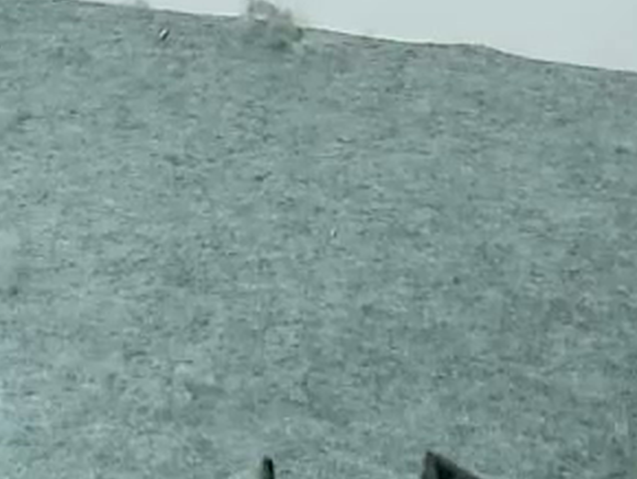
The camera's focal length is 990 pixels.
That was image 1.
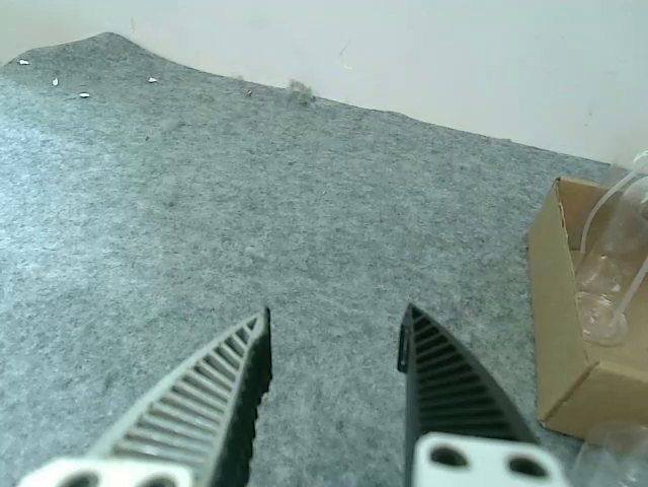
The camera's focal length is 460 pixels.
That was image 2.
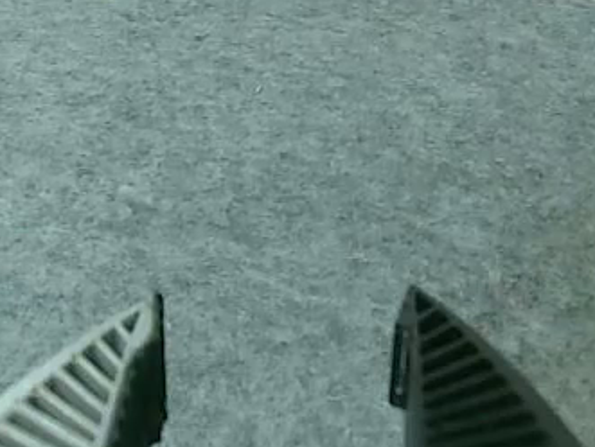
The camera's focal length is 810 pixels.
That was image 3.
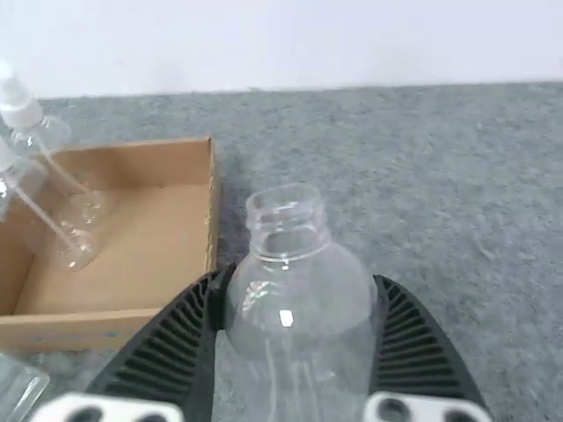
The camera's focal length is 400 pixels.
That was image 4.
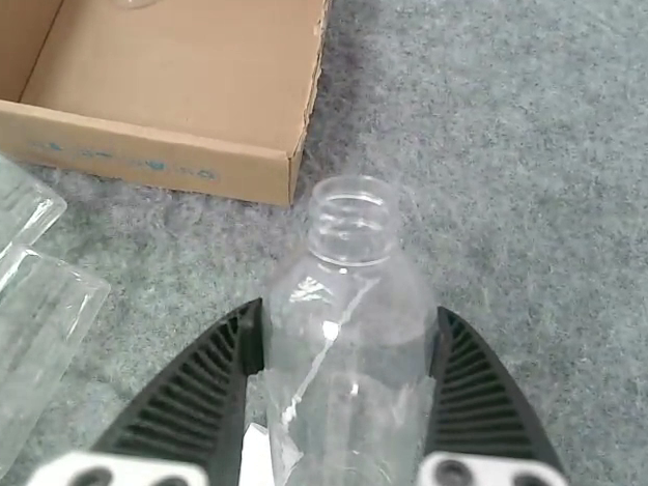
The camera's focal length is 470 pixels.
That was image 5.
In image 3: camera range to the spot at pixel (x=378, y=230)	299 mm
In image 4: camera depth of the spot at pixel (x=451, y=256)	332 mm
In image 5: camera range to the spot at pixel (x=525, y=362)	221 mm
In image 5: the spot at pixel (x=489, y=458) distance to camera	79 mm
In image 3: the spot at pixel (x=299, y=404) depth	242 mm
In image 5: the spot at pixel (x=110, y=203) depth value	243 mm
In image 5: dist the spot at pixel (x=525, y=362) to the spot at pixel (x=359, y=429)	127 mm
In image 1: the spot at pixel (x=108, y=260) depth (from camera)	365 mm
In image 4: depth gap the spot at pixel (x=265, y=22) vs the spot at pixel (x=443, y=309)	111 mm
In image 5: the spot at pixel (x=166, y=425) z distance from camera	89 mm
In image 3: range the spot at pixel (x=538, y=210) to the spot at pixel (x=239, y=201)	115 mm
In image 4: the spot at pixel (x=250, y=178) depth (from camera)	391 mm
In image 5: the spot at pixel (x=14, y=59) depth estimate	247 mm
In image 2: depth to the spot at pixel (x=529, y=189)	385 mm
